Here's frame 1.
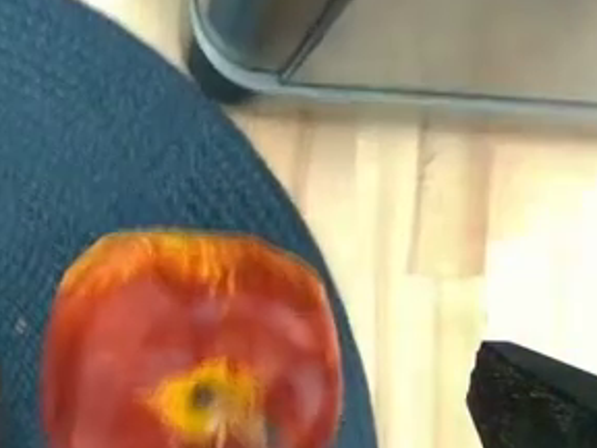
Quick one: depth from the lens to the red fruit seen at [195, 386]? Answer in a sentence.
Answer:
From the lens, the red fruit seen at [195, 386] is about 14.2 centimetres away.
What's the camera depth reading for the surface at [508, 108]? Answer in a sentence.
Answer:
Along the camera's viewing axis, the surface at [508, 108] is 22.4 centimetres out.
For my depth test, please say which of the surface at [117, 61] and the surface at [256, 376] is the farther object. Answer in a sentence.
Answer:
Of the surface at [117, 61] and the surface at [256, 376], the more distant from the viewpoint is the surface at [117, 61].
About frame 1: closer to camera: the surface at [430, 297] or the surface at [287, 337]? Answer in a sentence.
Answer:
The surface at [430, 297] and the surface at [287, 337] differ in depth, and the closer of them is the surface at [287, 337].
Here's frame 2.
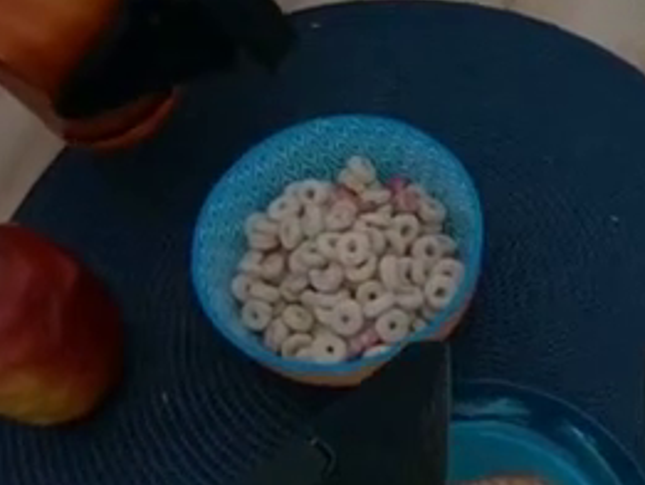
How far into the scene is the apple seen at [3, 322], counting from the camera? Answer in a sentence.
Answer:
Along the camera's viewing axis, the apple seen at [3, 322] is 32.3 centimetres out.
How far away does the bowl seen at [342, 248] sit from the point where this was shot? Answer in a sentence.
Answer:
The estimated depth of the bowl seen at [342, 248] from the camera is 34.0 centimetres.
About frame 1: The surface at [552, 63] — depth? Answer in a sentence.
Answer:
The depth of the surface at [552, 63] is 19.0 centimetres.
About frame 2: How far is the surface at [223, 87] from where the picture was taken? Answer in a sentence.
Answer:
The surface at [223, 87] appears at a camera distance of 46.2 centimetres.
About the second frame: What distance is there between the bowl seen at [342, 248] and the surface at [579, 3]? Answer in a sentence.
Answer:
The surface at [579, 3] lies at a distance from the bowl seen at [342, 248] of about 22.7 centimetres.
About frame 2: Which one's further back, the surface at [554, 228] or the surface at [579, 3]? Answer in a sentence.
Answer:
From the camera's viewpoint, the farther of the surface at [554, 228] and the surface at [579, 3] is the surface at [579, 3].
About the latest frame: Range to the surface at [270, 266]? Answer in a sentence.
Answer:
The depth at the surface at [270, 266] is 35.7 centimetres.
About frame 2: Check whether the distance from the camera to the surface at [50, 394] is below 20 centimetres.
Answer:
No
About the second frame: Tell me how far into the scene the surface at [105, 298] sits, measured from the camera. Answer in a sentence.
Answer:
Seen from the camera, the surface at [105, 298] lies at a depth of 36.4 centimetres.
